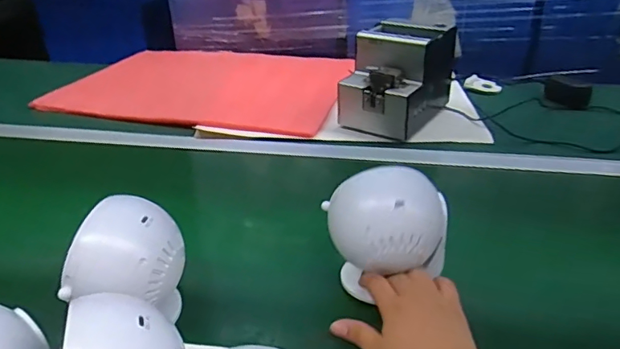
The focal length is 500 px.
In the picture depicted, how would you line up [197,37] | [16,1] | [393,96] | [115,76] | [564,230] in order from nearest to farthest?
[393,96]
[115,76]
[197,37]
[564,230]
[16,1]

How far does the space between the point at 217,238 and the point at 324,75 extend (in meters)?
0.650

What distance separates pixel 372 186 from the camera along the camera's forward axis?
471 mm

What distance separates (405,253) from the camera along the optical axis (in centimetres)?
45.2

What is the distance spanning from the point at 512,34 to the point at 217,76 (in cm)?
64.6

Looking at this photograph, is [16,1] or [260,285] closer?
[260,285]

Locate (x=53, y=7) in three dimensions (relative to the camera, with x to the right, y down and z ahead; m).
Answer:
(-1.140, -0.741, 2.240)

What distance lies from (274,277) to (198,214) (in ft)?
0.931

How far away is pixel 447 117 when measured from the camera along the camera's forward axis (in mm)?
885

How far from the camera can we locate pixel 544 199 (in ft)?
4.716

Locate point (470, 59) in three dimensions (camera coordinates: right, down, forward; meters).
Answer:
(0.364, -0.262, 1.145)

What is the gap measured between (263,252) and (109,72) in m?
0.648

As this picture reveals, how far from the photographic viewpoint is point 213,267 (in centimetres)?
148.7

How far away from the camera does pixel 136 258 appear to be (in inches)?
16.12

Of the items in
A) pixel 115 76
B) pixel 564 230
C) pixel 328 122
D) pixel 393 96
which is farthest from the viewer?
pixel 564 230

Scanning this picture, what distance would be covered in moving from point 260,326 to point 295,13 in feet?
2.859

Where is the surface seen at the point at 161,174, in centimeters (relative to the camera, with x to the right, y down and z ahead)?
(-42.9, 0.1, 145.2)

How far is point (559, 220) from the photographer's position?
1.393 m

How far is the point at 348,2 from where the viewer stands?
1116 mm

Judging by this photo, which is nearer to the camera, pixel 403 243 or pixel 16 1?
pixel 403 243

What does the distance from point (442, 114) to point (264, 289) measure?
800mm

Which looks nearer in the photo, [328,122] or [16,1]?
[328,122]

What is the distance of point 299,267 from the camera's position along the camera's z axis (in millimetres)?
1423
